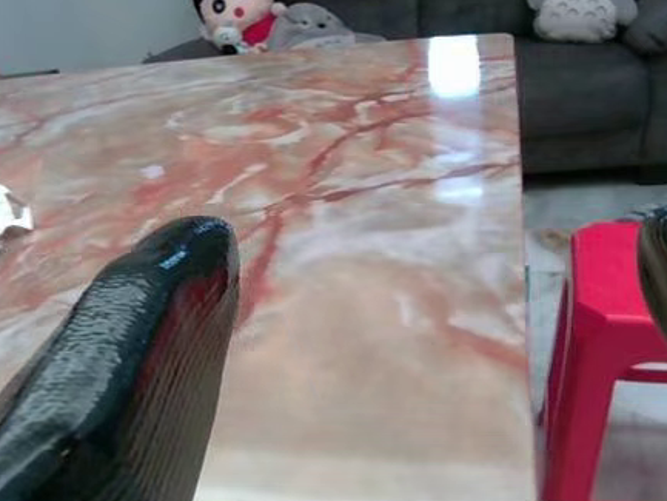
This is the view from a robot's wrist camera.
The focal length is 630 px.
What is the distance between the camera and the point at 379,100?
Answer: roughly 0.616 metres
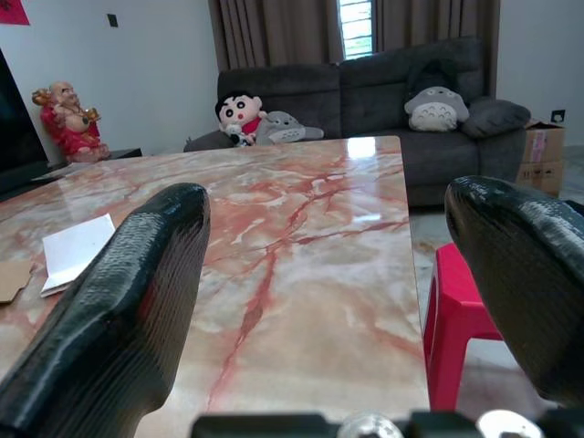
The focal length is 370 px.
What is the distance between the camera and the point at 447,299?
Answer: roughly 0.735 metres
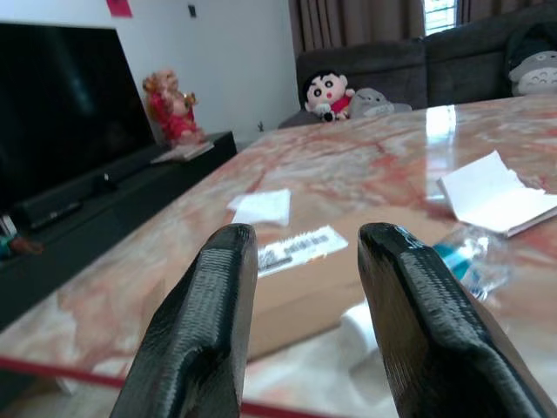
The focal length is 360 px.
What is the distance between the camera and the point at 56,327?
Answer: roughly 0.370 metres
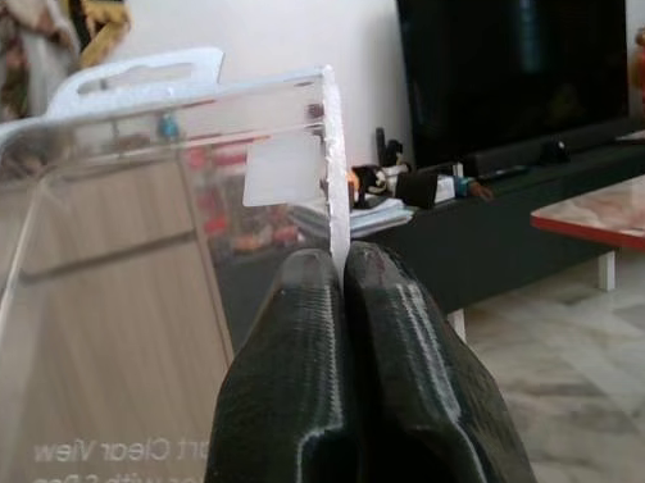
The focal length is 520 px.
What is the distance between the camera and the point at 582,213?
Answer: roughly 0.774 metres
